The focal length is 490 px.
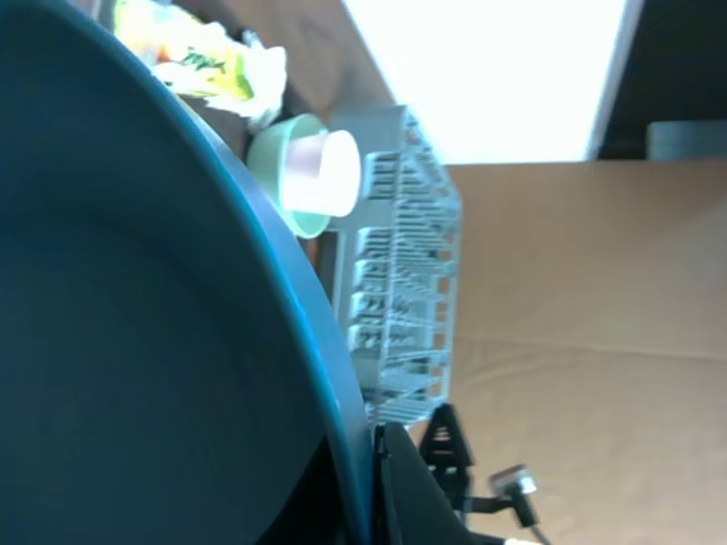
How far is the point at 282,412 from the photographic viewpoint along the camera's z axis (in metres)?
0.110

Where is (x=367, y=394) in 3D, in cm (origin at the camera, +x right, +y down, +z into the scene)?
(0.4, 14.4, 57.9)

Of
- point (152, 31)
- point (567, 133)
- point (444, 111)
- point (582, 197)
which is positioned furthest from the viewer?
point (582, 197)

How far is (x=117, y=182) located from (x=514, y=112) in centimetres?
95.0

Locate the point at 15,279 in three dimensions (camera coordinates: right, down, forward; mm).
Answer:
(-95, 2, 133)

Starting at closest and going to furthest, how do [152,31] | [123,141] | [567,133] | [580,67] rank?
[123,141], [152,31], [580,67], [567,133]

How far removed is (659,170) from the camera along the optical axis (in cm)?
106.2

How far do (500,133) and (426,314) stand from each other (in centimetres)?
40.9

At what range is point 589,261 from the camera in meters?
1.077

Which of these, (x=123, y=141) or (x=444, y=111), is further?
(x=444, y=111)

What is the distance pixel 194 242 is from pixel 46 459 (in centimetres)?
8.0

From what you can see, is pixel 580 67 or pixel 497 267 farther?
pixel 497 267

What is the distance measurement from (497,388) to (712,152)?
669 millimetres

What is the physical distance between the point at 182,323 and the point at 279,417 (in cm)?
3.5

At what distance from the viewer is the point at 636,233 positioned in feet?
3.471

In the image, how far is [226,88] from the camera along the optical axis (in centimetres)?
37.9

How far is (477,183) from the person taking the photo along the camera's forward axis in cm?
116.8

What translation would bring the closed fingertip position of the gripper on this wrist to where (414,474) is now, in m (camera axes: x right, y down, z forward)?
(0.009, -0.005, -0.025)

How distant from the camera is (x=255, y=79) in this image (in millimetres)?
409

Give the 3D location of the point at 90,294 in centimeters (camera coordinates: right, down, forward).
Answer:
(-7.2, 0.6, 12.9)

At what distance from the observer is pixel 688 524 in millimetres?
950

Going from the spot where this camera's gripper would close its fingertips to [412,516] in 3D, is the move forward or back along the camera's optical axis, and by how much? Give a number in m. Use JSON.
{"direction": "back", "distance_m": 0.036}

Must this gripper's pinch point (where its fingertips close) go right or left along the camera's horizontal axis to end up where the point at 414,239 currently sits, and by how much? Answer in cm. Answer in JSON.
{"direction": "right", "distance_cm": 9.4}

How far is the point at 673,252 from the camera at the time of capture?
3.387 ft

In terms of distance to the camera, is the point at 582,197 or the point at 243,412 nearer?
the point at 243,412

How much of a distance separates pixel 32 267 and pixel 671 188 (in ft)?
3.932

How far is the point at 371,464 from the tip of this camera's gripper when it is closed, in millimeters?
20
